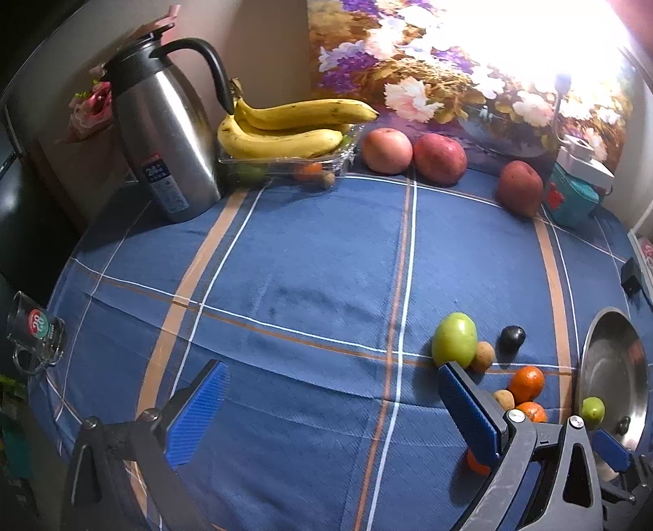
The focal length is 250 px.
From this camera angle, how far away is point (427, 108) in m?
0.279

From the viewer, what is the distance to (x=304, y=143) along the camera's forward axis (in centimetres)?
26.4

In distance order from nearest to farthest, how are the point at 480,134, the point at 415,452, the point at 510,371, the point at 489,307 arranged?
the point at 415,452, the point at 510,371, the point at 489,307, the point at 480,134

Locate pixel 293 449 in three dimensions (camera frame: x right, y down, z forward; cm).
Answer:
(-3.0, 13.0, 17.0)

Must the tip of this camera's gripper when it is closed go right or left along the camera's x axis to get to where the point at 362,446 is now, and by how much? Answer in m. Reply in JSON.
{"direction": "right", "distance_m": 0.025}

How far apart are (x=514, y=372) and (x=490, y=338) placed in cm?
4.4

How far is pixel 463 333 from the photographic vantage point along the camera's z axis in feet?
0.576

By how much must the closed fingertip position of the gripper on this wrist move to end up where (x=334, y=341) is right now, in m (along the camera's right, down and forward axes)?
(0.004, 0.012, 0.084)

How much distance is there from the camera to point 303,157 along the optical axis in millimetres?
271

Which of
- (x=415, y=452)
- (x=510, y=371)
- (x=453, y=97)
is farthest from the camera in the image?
(x=453, y=97)

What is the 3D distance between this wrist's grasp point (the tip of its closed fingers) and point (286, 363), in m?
0.090

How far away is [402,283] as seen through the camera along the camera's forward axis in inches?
9.38

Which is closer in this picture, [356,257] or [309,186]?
[356,257]

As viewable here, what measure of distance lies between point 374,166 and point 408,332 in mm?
226

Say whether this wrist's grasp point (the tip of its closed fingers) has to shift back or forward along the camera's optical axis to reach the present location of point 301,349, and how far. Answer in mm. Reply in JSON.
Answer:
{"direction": "forward", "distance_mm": 81}

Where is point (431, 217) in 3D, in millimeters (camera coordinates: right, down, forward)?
(122, -84, 277)

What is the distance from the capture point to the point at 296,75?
0.907 feet

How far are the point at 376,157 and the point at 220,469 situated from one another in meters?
0.389

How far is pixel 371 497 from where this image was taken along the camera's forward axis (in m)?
0.145

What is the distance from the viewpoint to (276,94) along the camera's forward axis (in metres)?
0.304

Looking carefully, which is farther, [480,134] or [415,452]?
[480,134]

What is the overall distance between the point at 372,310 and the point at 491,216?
21.9 centimetres

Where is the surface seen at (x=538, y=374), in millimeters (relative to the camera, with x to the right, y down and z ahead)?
(181, 76, 152)

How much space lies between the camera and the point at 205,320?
0.752 feet

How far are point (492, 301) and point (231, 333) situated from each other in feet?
0.864

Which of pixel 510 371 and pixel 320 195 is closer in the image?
pixel 510 371
